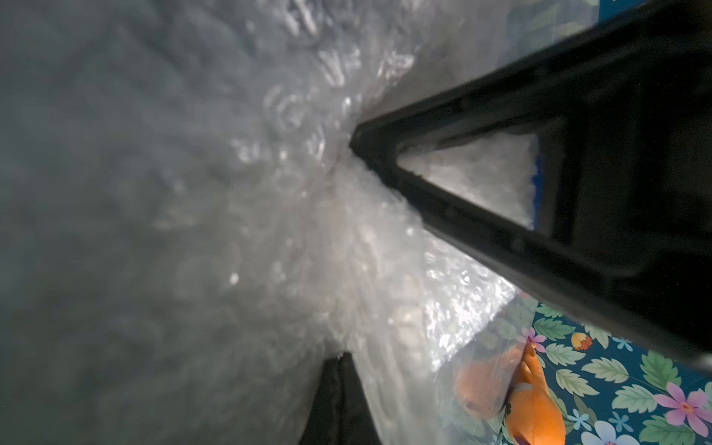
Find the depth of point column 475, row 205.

7.0cm

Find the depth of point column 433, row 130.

7.7cm

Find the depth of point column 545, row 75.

6.4cm

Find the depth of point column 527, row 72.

6.4cm

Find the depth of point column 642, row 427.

51.0cm

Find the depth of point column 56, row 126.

4.5cm

